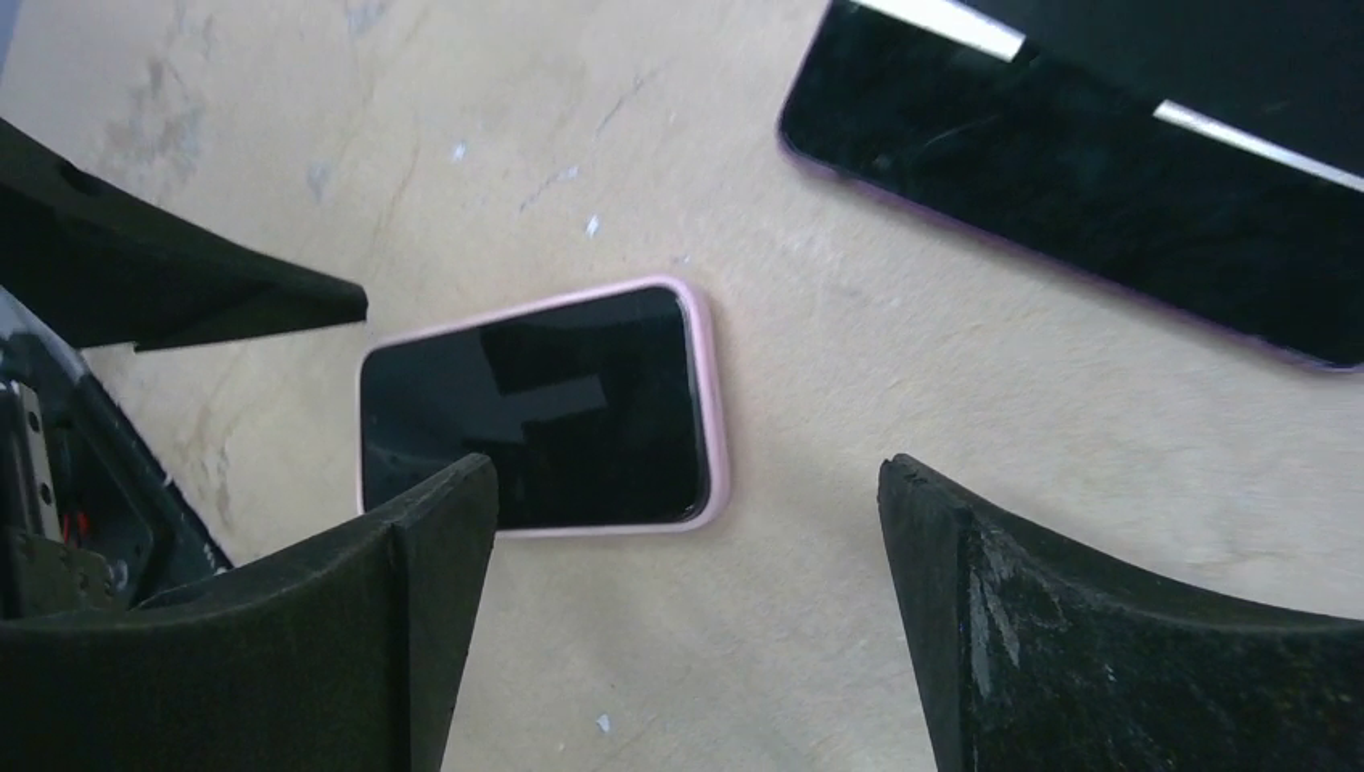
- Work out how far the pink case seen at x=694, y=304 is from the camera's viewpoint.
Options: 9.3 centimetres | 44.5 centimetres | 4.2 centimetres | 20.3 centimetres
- 20.3 centimetres
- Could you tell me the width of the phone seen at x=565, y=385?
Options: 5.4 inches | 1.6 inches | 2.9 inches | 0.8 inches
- 2.9 inches
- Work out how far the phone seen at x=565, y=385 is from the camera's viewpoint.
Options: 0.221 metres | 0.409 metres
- 0.221 metres
